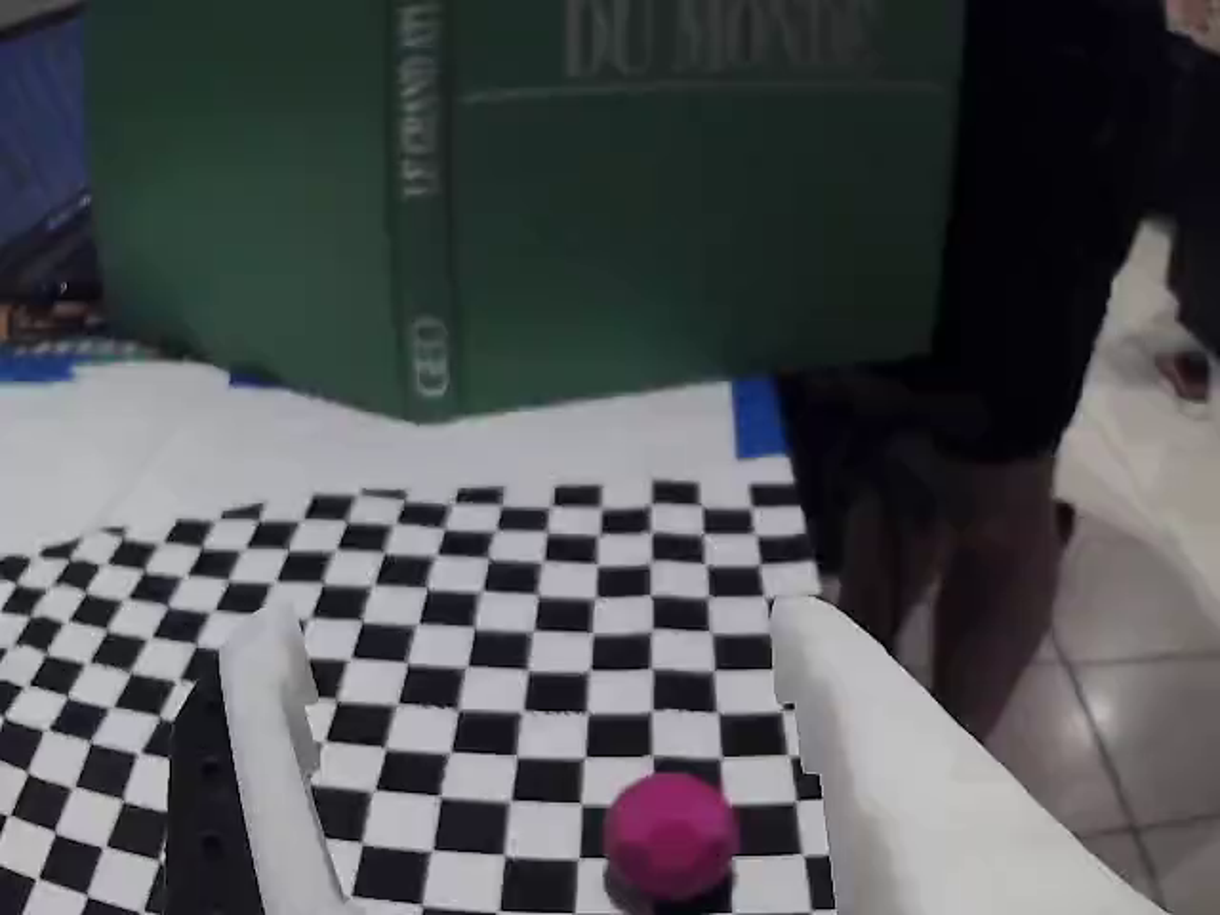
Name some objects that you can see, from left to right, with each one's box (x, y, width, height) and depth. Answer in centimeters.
checkerboard sheet: [0, 475, 833, 440]; 32.8 cm
green book: [86, 0, 877, 421]; 42.3 cm
magenta faceted ball: [604, 774, 136, 128]; 23.1 cm

